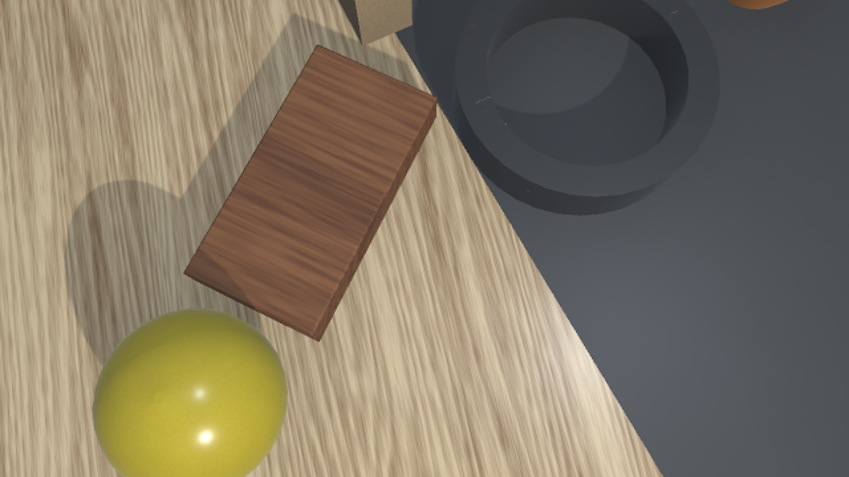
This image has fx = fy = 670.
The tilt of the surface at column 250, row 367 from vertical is 37 deg.
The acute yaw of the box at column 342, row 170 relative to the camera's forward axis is 25 deg.
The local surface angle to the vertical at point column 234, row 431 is 42 deg.
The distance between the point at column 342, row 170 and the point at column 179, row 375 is 0.094 metres.
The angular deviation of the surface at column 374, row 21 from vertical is 0 deg.
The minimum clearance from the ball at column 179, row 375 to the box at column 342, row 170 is 0.007 metres.
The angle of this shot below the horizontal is 76 deg.
